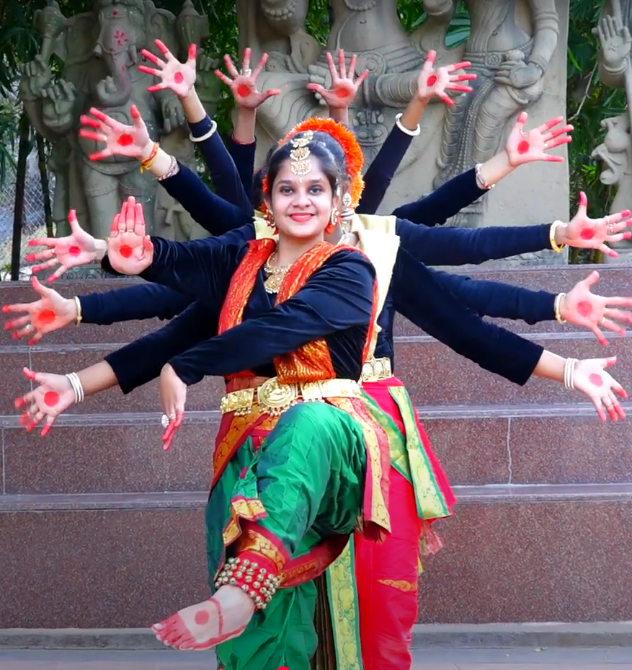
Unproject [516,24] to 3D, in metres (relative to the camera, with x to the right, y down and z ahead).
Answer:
(1.23, -1.91, 7.45)

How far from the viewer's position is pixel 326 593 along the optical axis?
3.07 metres

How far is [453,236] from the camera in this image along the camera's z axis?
3248mm

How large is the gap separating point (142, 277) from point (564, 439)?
229 centimetres

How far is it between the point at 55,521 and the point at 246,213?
1.61 meters

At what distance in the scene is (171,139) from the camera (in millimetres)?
8156

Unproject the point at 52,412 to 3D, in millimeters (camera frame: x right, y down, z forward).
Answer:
(-664, 196, 3047)

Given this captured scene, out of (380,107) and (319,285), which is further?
(380,107)

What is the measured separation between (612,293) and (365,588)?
3109mm

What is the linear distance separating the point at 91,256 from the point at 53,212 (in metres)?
5.57

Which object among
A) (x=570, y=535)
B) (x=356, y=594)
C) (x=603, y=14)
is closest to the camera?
(x=356, y=594)

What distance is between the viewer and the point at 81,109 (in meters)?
8.09

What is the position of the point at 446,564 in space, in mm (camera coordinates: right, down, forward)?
(471, 827, 4371)

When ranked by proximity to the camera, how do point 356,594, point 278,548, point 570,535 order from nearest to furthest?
1. point 278,548
2. point 356,594
3. point 570,535

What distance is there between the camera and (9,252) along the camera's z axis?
1584 centimetres

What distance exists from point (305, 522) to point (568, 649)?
6.39 ft

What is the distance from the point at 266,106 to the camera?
24.4 ft

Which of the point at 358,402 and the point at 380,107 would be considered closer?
the point at 358,402

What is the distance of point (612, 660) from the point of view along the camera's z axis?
4125mm

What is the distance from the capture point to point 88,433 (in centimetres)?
479

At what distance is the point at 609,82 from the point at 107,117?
16.5ft

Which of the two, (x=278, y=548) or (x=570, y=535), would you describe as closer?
(x=278, y=548)

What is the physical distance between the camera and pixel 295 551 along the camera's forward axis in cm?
275
